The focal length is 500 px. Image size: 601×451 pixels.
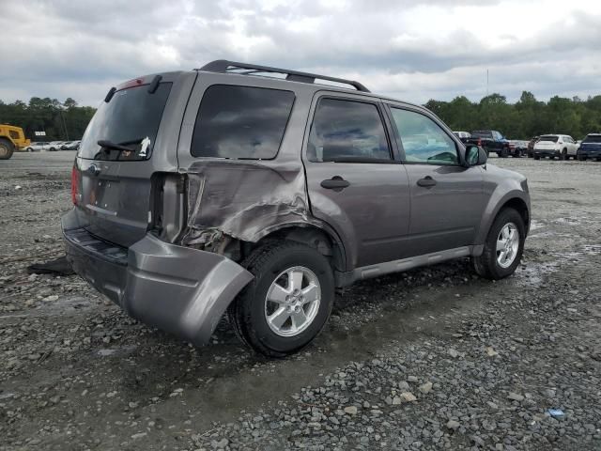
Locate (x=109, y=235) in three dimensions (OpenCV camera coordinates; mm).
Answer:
(-1298, 67, 3414)

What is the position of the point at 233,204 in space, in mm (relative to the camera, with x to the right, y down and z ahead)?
(-410, -129, 3070)

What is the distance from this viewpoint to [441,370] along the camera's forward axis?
10.6 feet

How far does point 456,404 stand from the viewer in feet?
9.34

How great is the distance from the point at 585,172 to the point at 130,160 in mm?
22283

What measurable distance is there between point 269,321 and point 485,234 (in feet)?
8.78

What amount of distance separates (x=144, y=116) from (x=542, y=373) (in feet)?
9.93

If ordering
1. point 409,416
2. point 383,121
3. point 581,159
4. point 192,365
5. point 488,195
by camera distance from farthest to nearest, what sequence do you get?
point 581,159 → point 488,195 → point 383,121 → point 192,365 → point 409,416

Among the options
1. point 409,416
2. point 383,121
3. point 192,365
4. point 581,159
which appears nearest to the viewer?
point 409,416

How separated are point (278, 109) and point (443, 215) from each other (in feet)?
6.13

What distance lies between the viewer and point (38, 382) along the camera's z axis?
3051 millimetres

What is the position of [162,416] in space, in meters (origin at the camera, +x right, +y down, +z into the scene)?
(-0.74, 1.03, 2.70)

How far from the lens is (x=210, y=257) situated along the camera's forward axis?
293cm

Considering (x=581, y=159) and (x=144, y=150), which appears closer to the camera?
(x=144, y=150)

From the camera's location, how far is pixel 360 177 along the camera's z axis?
12.3 ft

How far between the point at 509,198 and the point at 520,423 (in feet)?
9.53

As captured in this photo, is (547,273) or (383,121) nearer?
(383,121)

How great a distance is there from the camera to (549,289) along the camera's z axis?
4.91 meters

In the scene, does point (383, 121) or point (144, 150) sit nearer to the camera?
point (144, 150)

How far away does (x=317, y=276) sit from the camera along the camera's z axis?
11.4 ft

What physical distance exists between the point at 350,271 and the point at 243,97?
4.86 feet

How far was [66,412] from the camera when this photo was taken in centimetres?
274

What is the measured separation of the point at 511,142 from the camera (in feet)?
121
